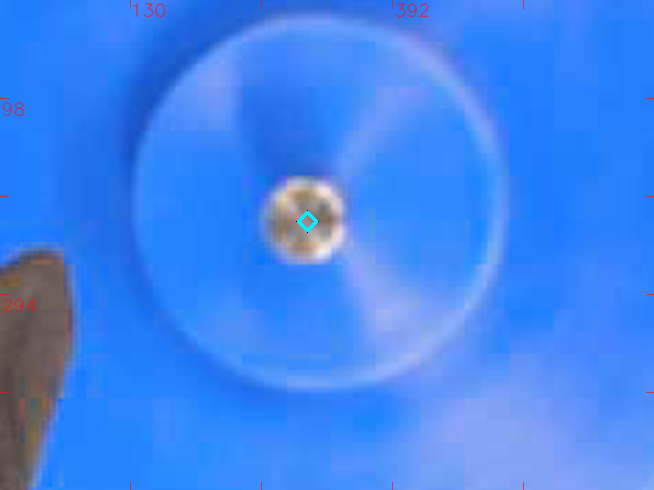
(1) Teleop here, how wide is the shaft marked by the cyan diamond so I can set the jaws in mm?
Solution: 12 mm
